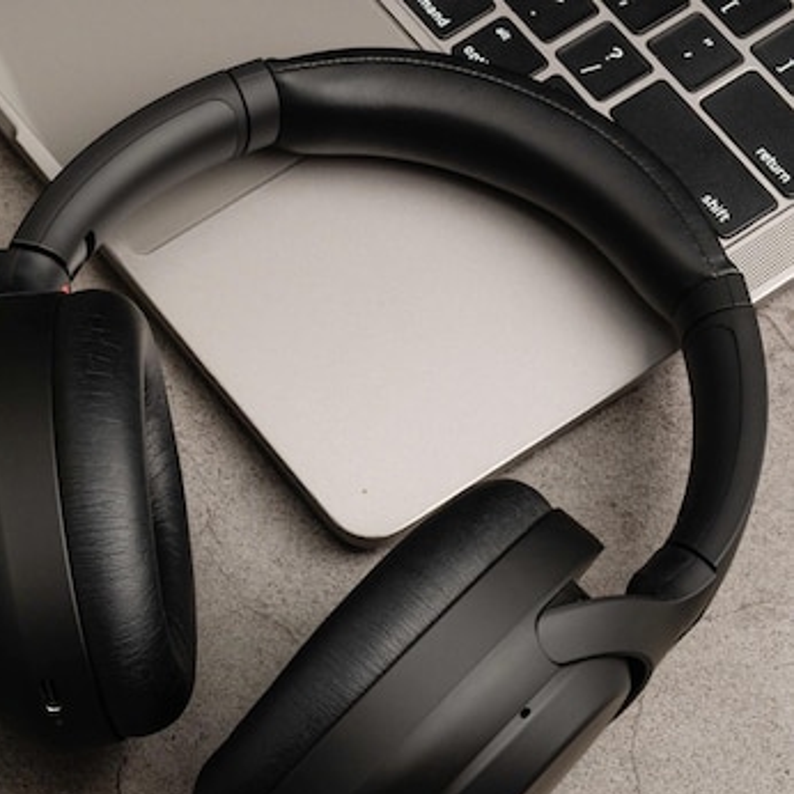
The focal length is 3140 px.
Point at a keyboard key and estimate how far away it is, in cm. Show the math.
Position in the image: (696, 157)
Endpoints: (634, 95), (756, 219)
Span in the image = √((756 - 634)² + (219 - 95)²) = 174 px
Actual span ≈ 3.9 cm
Depth = focal length × actual span / span in the image = 3140 × 3.9 / 174 = 70.4 cm
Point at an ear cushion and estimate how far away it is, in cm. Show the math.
Position in the image: (122, 510)
Endpoints: (95, 294), (150, 730)
Span in the image = √((150 - 95)² + (730 - 294)²) = 439 px
Actual span ≈ 8.5 cm
Depth = focal length × actual span / span in the image = 3140 × 8.5 / 439 = 60.8 cm
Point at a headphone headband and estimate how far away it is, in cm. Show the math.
Position in the image: (487, 154)
Endpoints: (164, 99), (763, 375)
Span in the image = √((763 - 164)² + (375 - 99)²) = 660 px
Actual span ≈ 14.0 cm
Depth = focal length × actual span / span in the image = 3140 × 14.0 / 660 = 66.6 cm
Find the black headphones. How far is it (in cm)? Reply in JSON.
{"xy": [427, 616], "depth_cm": 60.1}
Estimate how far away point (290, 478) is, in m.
0.684
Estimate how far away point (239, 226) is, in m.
0.695
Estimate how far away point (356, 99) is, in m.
0.676
